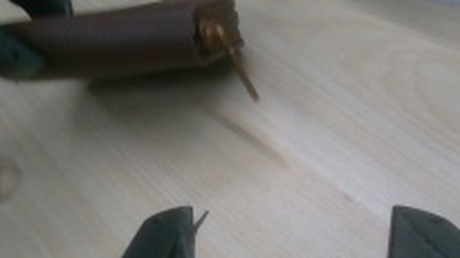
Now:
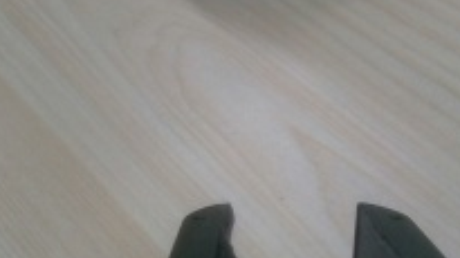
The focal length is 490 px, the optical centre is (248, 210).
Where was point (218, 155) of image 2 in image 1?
out of view
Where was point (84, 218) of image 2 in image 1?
[344, 235]
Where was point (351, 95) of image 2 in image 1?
out of view
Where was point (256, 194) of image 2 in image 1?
out of view
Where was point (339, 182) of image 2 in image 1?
out of view
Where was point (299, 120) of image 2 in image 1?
out of view
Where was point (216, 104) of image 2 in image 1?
out of view
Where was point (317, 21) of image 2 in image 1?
out of view
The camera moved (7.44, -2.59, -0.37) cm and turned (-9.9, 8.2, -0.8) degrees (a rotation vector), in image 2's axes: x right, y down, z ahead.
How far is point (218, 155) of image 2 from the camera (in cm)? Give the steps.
Match in image 1: out of view, so can't triangulate
Depth: about 19.0 cm
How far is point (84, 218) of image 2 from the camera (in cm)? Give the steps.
Match in image 1: (344, 235)
Lens distortion: small
Without the rotation = (344, 235) rotated by (9.9, -8.2, 0.8) degrees = (273, 151)
Parallax in x = 273 - 84 = 189 px
Pixels from centre = 273 - 248 = 25 px
Depth = (focal length * move right - pixels from centre * move ahead) / parallax = (490 * 7.44 - 25 * (-0.37)) / 189 = (3645.6 - (-9.25)) / 189 = 3654.85 / 189 = 19.3 cm
